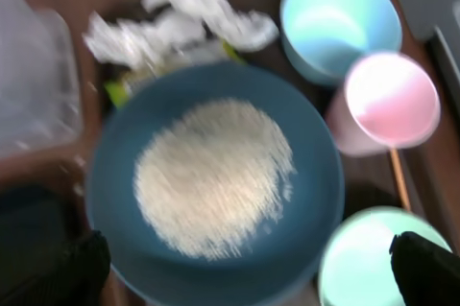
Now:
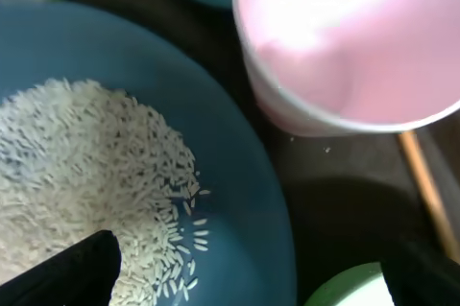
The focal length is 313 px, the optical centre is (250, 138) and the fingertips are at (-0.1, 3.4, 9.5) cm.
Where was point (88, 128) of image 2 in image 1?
[243, 126]
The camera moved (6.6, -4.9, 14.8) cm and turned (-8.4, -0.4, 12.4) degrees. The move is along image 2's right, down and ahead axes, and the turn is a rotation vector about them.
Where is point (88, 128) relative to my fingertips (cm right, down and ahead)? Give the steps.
Match in image 1: (243, 126)
Lens distortion: small
Without the rotation = (243, 126) rotated by (8.4, 0.4, -12.4) degrees = (238, 81)
Shift in x = 238 - 88 = 150 px
Pixels from centre = 238 - 250 = -12 px
Depth = (focal length × move right - pixels from centre × move ahead) / shift = (313 × 6.6 - (-12) × 14.8) / 150 = (2065.8 - (-177.6)) / 150 = 2243.4 / 150 = 15.0 cm
Right of the camera = (x - centre x) × depth / focal length = (88 - 250) × 15.0 / 313 = -7.8 cm
Down from the camera = (y - centre y) × depth / focal length = (128 - 138) × 15.0 / 313 = -0.5 cm
Offset = (right, down, depth) - fingertips = (-7.8, -0.5, 15.0) - (-0.1, 3.4, 9.5) = (-7.7, -3.9, 5.5) cm
Would closing now pinch that exact spot? no
